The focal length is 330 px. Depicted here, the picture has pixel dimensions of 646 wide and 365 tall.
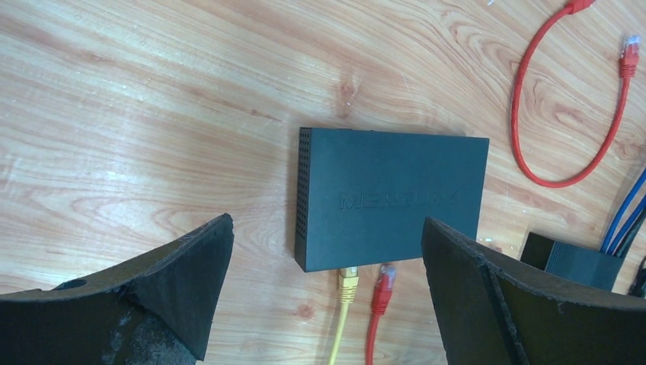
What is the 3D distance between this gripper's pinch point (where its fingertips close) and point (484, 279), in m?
0.074

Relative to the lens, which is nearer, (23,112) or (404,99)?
(23,112)

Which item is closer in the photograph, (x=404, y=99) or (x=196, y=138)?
(x=196, y=138)

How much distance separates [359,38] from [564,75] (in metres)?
0.235

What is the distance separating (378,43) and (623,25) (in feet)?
1.011

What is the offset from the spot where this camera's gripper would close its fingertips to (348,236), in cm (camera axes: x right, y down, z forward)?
(1.5, 1.9, 8.6)

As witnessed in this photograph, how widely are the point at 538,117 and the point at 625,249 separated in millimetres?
219

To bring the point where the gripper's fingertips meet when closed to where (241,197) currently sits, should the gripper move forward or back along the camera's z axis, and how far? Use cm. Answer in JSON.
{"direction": "forward", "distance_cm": 7.7}

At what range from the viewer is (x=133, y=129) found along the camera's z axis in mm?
194

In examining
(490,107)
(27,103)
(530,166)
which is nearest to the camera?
(27,103)

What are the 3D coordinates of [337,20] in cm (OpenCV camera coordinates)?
(0.6, -11.6, 23.0)

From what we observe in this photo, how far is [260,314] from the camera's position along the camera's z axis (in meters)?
0.247

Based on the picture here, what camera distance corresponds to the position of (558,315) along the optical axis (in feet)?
0.204

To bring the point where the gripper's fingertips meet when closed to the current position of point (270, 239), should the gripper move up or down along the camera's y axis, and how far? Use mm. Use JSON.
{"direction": "down", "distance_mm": 22}

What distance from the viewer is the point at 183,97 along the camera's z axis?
0.662 ft

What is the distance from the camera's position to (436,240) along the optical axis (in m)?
0.129

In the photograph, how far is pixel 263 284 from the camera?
0.244 m

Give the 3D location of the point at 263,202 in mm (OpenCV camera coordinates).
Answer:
(-46, 12, 233)

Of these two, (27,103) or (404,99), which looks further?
(404,99)

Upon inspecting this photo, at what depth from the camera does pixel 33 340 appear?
0.052 metres

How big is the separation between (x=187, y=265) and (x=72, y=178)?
0.452ft

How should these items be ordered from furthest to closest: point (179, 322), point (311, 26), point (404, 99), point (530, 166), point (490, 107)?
point (530, 166), point (490, 107), point (404, 99), point (311, 26), point (179, 322)

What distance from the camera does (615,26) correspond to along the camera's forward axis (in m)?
0.348

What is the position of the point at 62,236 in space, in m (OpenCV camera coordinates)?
(-0.155, 0.030, 0.190)

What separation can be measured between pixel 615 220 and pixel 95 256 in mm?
537

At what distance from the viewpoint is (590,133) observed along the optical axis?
36.4 centimetres

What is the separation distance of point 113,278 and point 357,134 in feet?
0.565
